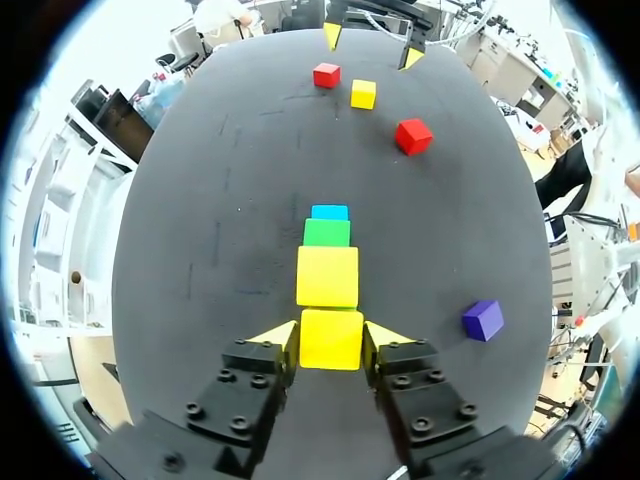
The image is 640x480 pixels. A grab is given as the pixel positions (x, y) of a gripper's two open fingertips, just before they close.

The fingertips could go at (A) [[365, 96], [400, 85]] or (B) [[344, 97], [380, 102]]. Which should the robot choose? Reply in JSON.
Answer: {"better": "B", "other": "finger_hits_object"}

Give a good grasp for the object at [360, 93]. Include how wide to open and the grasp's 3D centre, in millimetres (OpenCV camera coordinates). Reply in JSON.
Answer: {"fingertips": [[344, 96], [380, 102]], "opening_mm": 52, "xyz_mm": [45, -202, 239]}

